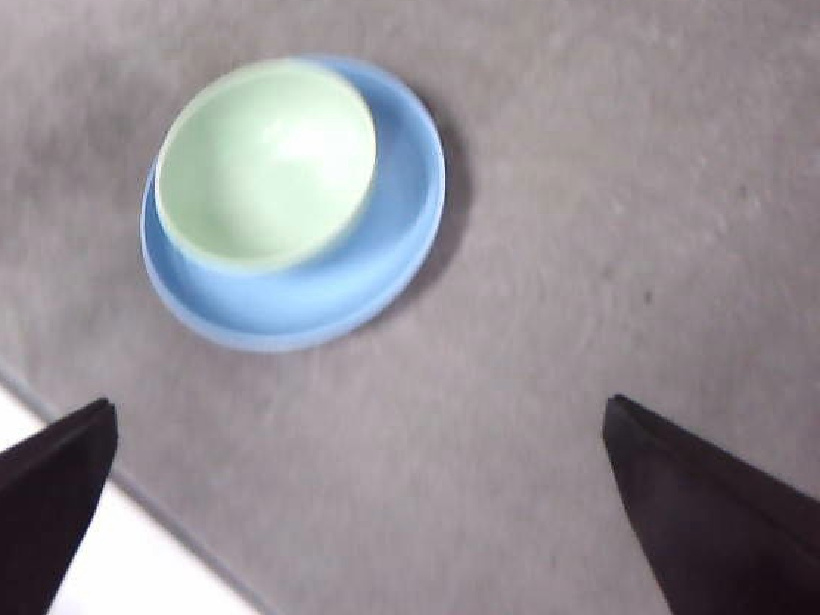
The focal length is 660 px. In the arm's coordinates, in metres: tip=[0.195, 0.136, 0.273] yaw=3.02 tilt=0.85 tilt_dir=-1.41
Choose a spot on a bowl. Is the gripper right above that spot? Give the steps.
Bowl: at (267, 165)
Going straight down, the gripper lands at: (500, 516)
Error right in the image ≈ -0.131 m
Error up in the image ≈ 0.212 m
Image right, in the arm's axes = (cos(yaw), sin(yaw)) = (cos(3.02), sin(3.02)) = (-0.993, 0.121)
Image up, in the arm's axes = (-sin(yaw), cos(yaw)) = (-0.121, -0.993)
Move = error right × image right + error up × image up = -0.131 × (-0.993, 0.121) + 0.212 × (-0.121, -0.993) = (0.104, -0.226) m
Goal = tip + move = (0.195, 0.136) + (0.104, -0.226) = (0.299, -0.090) m
Length of the move = √(0.104² + (-0.226)²) = 0.249 m
Lined up (within 0.02 m)? 0.249 ≥ 0.02, so no
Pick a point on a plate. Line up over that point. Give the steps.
Plate: at (393, 247)
Going straight down, the gripper lands at: (500, 516)
Error right in the image ≈ -0.051 m
Error up in the image ≈ 0.150 m
Image right, in the arm's axes = (cos(yaw), sin(yaw)) = (cos(3.02), sin(3.02)) = (-0.993, 0.121)
Image up, in the arm's axes = (-sin(yaw), cos(yaw)) = (-0.121, -0.993)
Move = error right × image right + error up × image up = -0.051 × (-0.993, 0.121) + 0.150 × (-0.121, -0.993) = (0.032, -0.155) m
Goal = tip + move = (0.195, 0.136) + (0.032, -0.155) = (0.227, -0.019) m
Length of the move = √(0.032² + (-0.155)²) = 0.158 m
Lined up already (within 0.02 m)? 0.158 ≥ 0.02, so no
